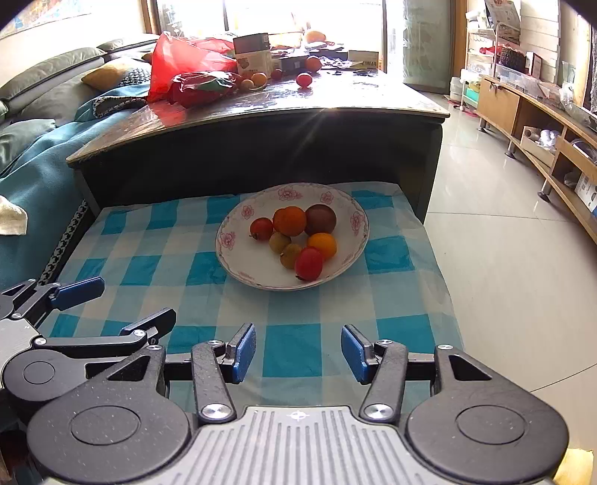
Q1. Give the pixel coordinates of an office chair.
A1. Not in view

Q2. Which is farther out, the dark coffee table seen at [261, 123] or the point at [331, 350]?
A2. The dark coffee table seen at [261, 123]

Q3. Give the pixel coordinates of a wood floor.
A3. Not visible

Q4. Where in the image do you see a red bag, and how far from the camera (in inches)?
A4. [175, 63], 20 inches

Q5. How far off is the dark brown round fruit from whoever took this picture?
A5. Approx. 12 inches

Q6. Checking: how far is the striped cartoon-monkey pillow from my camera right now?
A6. No striped cartoon-monkey pillow in view

